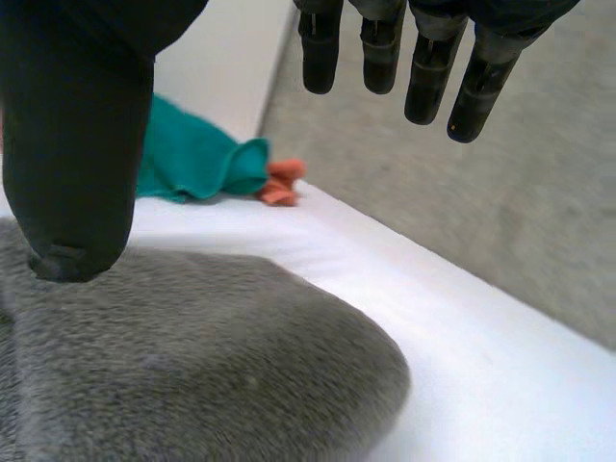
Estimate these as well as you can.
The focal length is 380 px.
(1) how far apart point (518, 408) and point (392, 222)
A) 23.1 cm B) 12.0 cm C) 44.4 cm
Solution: C
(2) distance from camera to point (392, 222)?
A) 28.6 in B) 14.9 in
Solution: A
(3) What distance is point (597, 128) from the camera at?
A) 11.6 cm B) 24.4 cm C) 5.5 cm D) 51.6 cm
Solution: D
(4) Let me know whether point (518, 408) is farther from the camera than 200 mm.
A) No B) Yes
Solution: B
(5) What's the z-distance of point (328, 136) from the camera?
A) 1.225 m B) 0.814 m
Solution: B
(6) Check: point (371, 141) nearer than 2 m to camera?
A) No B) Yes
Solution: B
